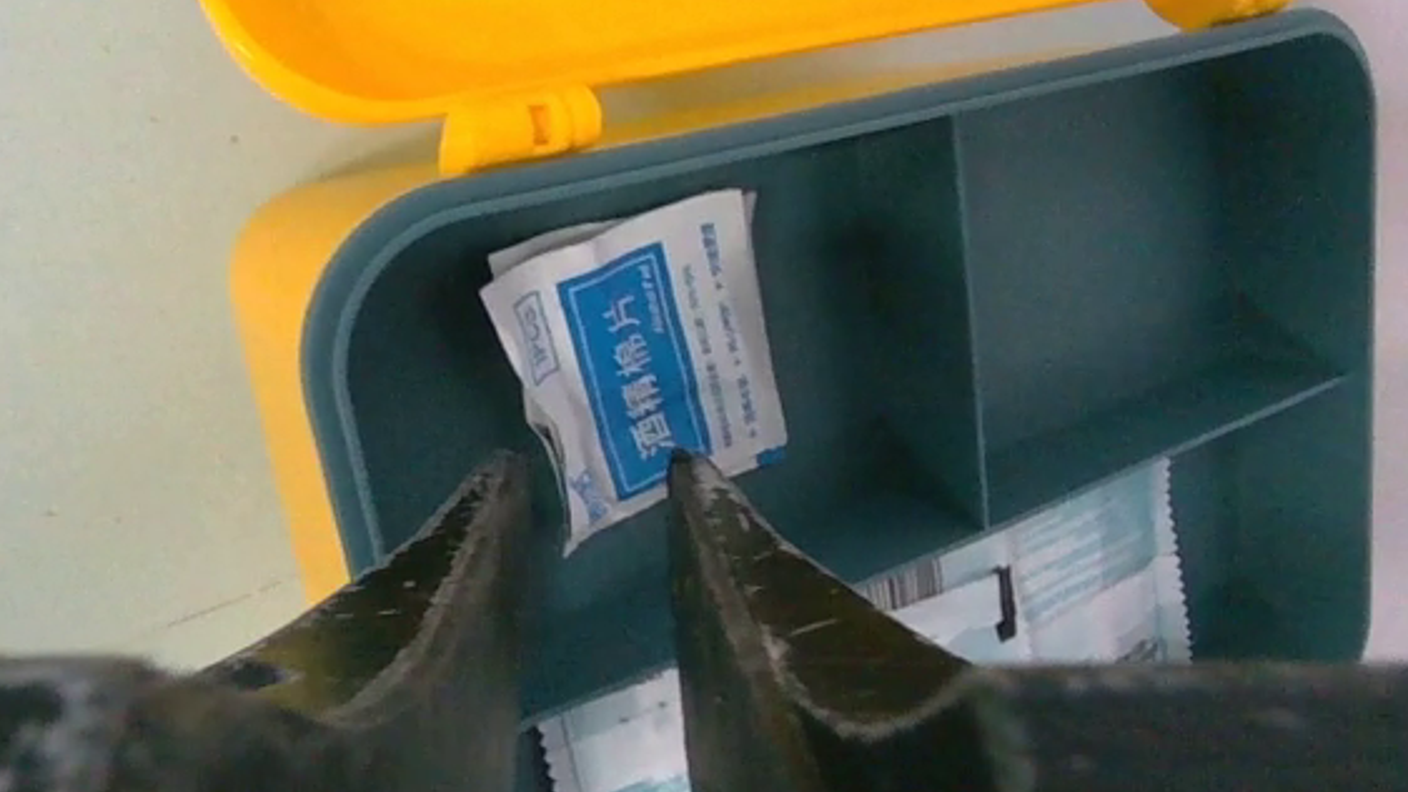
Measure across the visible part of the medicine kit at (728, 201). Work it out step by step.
Physical span: about 23.3 cm
Edge pixels: (271, 201), (1371, 201)
Span in pixels = 1371 - 271 = 1100 px
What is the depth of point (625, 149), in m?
0.145
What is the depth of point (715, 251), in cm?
17.7
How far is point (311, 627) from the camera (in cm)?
8.6
